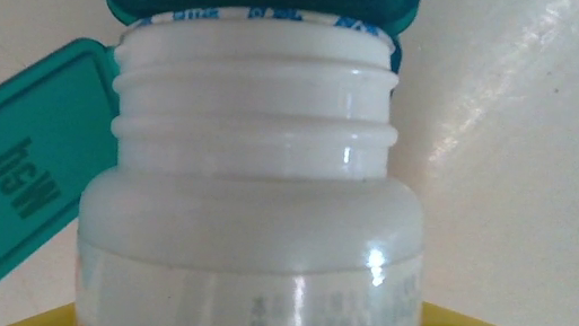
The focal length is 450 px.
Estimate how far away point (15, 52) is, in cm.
9.9
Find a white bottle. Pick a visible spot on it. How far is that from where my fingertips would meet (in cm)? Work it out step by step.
Where the fingertips would meet: at (237, 307), depth ≈ 9.4 cm
White bottle: at (249, 239), depth ≈ 4.6 cm
Forward = object depth − fingertip depth = 4.6 − 9.4 = -4.8 cm
Right of the fingertips ≈ 0.1 cm
Down from the fingertips ≈ -2.5 cm
Straight-line distance = √(forward² + right² + down²) = √((-4.8)² + 0.1² + (-2.5)²) = 5.4 cm
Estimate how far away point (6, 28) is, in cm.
9.6
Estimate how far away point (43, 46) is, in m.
0.097
